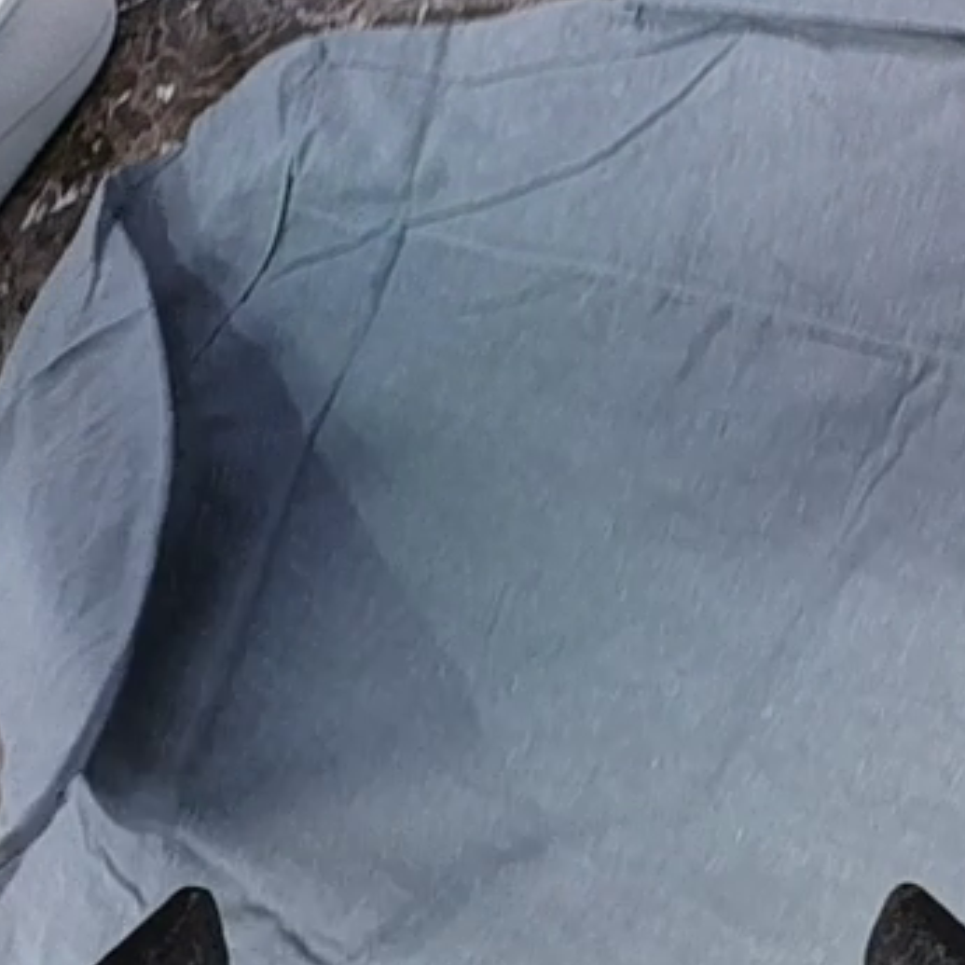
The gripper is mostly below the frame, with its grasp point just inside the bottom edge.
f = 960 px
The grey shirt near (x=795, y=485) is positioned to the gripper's right.
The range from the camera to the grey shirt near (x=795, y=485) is 9in.
